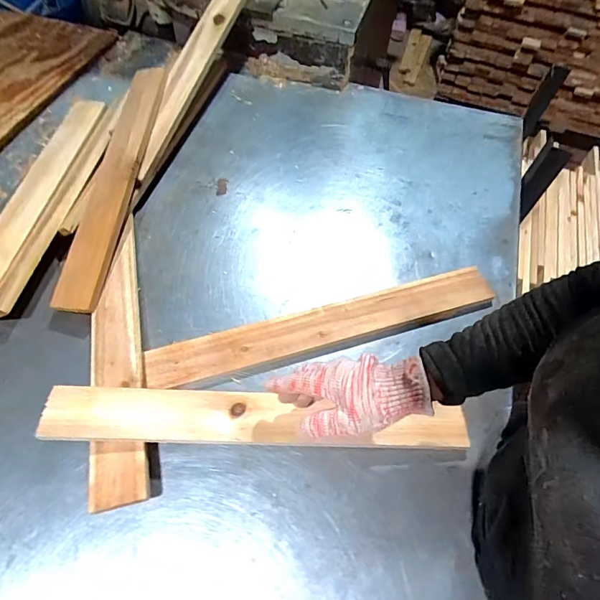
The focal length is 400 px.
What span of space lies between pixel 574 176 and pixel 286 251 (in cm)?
83.7

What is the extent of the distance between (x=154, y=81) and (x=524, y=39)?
147.8 cm

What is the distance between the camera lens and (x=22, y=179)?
0.702 meters

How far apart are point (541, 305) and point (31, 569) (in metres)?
0.574

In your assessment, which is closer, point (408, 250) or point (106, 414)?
point (106, 414)

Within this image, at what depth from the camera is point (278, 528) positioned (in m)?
0.456

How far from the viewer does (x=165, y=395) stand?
0.476 metres

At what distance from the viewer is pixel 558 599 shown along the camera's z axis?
0.181 m

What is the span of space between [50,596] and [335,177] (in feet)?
2.279

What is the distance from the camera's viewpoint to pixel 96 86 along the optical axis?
2.766ft

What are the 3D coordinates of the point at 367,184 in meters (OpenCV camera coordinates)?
(0.123, -0.210, 0.732)

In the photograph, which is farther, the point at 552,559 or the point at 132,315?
the point at 132,315

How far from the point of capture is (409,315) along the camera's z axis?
58.2 centimetres

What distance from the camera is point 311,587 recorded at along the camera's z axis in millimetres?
428

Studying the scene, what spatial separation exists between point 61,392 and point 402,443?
403 mm

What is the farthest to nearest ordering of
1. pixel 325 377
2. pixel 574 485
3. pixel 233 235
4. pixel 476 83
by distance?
pixel 476 83 > pixel 233 235 > pixel 325 377 > pixel 574 485

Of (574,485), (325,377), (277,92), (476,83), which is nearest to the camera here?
(574,485)

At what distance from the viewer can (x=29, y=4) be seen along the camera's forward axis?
1.839 m

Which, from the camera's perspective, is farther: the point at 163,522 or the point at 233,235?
the point at 233,235

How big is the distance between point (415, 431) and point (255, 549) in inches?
8.99

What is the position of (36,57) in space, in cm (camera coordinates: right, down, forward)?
(-55.6, -51.0, 85.1)

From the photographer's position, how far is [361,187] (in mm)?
725

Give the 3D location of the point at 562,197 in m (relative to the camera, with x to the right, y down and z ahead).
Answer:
(0.643, -0.251, 0.990)
